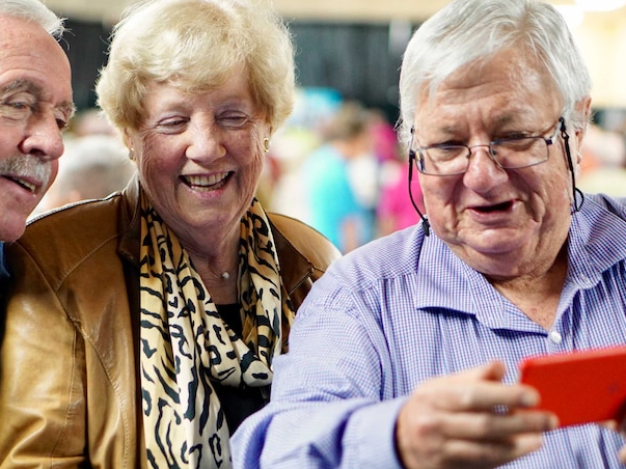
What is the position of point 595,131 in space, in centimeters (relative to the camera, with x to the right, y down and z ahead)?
(298, -109, 955)

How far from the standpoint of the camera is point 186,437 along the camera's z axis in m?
1.70

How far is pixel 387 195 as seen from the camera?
8.56 m

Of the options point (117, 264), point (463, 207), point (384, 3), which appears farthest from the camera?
point (384, 3)

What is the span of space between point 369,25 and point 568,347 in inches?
441

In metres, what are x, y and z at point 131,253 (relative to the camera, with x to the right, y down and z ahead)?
(-0.38, 0.04, 1.85)

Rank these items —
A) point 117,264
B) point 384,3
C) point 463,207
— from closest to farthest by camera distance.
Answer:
1. point 463,207
2. point 117,264
3. point 384,3

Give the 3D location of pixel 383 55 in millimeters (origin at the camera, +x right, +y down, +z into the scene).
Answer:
(970, -2471, 12308)

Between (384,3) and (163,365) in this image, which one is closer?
(163,365)

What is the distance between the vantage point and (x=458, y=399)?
1.03 meters

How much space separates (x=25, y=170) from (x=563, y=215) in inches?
38.8

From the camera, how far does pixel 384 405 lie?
1.16 m

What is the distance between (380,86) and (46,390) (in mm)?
11103

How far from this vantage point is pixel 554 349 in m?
1.51

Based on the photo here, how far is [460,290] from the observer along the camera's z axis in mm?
1542

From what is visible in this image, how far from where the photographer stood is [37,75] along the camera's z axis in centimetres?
163

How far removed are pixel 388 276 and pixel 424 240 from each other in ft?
0.43

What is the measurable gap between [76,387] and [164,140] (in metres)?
0.58

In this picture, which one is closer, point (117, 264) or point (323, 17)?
point (117, 264)

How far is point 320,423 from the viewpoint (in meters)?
1.21

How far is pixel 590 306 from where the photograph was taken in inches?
61.6

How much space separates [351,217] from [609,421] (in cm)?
600

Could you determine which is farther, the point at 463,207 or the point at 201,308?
the point at 201,308
